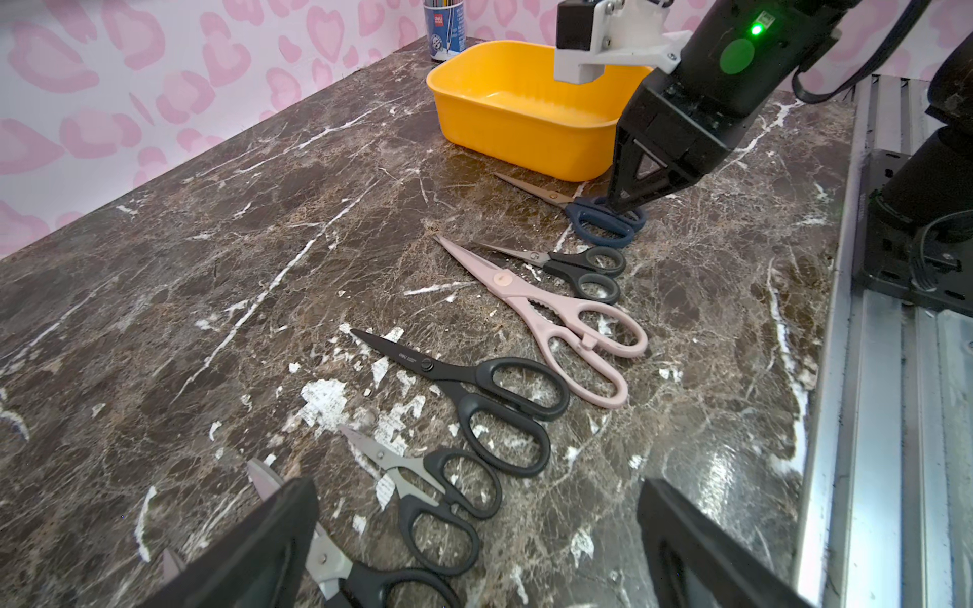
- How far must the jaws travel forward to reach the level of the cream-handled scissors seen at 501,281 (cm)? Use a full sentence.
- Along the gripper's pointing direction, the cream-handled scissors seen at 501,281 lies ahead of the fingertips by 20.1 centimetres.
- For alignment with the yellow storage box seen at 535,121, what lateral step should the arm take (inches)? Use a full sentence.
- The side-to-side move that centers the gripper on the yellow storage box seen at 535,121 is 2.3 inches right.
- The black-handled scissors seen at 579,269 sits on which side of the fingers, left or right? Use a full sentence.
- The lateral correction needed for the black-handled scissors seen at 579,269 is to the right.
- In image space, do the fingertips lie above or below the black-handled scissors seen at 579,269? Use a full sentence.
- The fingertips appear below the black-handled scissors seen at 579,269 in the image.
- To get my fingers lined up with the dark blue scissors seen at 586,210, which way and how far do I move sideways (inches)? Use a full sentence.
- For the fingers to line up with the dark blue scissors seen at 586,210, the hand should shift 4.2 inches right.
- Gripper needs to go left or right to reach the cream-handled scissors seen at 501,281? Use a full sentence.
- With respect to the fingers, the cream-handled scissors seen at 501,281 is located on the right.
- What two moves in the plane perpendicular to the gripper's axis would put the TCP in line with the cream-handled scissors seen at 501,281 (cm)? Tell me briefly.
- Move 2.2 centimetres right and 2.7 centimetres down.
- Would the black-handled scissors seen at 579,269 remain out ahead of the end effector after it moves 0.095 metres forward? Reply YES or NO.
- YES
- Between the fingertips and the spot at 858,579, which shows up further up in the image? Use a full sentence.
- In the image, the fingertips appear further up.
